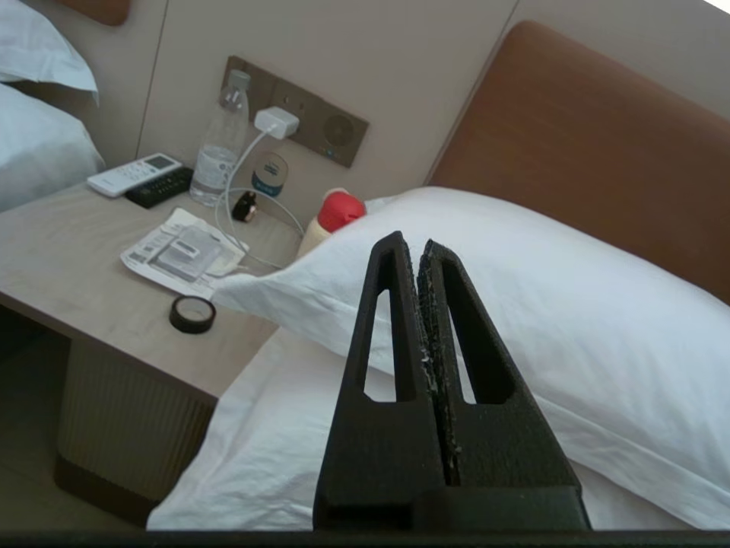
The distance between the lens and the surface at <181, 91> is 36.8 inches.
The distance between the lens and the surface at <701, 173> is 29.9 inches.
The distance between the lens and the surface at <590, 87> is 29.6 inches.
The distance between the lens and the surface at <327, 37> is 33.1 inches.
The distance between the lens and the surface at <708, 434> is 18.6 inches.
The distance between the lens and the surface at <183, 391> is 23.1 inches.
The direct distance between the surface at <327, 37> and the surface at <701, 173> works out to 25.8 inches.
